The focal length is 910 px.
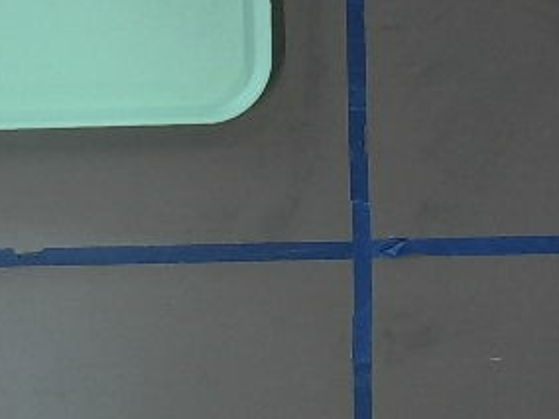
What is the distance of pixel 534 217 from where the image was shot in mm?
504

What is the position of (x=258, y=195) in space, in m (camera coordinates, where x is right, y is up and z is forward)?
(-0.011, 0.007, 0.498)

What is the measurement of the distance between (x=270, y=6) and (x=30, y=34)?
13.0cm

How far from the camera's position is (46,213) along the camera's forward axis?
19.46 inches

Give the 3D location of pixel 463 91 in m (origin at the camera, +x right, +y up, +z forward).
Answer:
(0.099, 0.064, 0.499)

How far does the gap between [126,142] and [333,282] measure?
0.136 metres

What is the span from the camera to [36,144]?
49.2 centimetres

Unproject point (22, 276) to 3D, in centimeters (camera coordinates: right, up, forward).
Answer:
(-14.1, -3.7, 49.6)

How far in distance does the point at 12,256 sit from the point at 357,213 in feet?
0.623

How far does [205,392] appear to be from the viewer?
0.503 metres

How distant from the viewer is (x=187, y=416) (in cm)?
50.3

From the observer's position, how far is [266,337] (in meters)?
0.502

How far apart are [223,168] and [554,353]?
0.208m

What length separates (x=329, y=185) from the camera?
499 millimetres

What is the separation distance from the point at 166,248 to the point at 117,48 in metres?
0.112

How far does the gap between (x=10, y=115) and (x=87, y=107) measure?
42mm

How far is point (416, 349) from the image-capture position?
0.506 m

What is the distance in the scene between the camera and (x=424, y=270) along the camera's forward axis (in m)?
0.504
